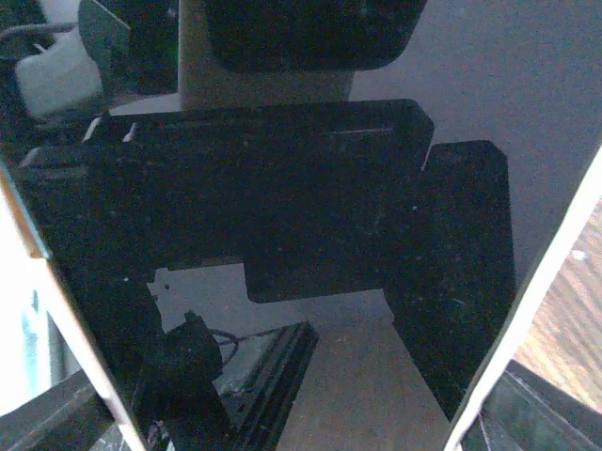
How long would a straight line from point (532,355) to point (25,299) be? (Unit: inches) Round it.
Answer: 18 inches
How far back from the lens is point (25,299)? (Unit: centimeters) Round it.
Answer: 37 centimeters
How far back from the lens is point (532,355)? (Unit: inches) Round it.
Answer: 9 inches
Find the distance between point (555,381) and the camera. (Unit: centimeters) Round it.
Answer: 23 centimeters
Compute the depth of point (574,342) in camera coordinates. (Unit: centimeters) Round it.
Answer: 23 centimeters
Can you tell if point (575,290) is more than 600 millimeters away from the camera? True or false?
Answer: false
